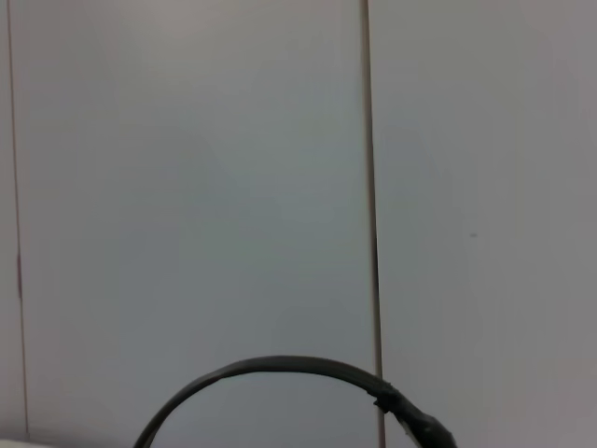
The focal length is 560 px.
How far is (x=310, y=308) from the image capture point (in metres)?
0.472

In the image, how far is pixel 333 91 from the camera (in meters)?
0.455

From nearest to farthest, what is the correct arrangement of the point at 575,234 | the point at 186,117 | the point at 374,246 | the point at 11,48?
the point at 575,234
the point at 374,246
the point at 186,117
the point at 11,48

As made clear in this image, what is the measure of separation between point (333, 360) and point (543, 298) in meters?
0.169

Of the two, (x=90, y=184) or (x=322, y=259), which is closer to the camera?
(x=322, y=259)

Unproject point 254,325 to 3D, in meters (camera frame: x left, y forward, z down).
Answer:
(0.044, 0.494, 0.087)

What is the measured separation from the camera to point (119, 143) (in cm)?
54.4

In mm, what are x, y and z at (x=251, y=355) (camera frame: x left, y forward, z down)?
(47, 497, 114)

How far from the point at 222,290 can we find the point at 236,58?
8.03 inches

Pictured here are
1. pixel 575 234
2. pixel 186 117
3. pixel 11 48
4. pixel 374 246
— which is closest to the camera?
pixel 575 234

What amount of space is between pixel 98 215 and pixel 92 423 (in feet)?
0.690

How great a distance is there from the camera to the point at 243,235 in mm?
494

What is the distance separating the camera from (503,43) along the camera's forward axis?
0.403 meters

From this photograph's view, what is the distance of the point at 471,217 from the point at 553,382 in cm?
12.8

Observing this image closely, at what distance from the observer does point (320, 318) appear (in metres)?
0.469

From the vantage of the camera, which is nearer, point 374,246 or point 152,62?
point 374,246

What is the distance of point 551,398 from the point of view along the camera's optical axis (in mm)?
402

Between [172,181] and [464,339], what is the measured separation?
11.40 inches

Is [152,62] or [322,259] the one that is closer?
[322,259]

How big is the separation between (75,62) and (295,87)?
0.793 feet

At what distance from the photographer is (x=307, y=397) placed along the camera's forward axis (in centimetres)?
47.5

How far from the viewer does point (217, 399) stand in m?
0.510

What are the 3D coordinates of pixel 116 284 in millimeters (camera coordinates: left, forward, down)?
(184, 555, 57)
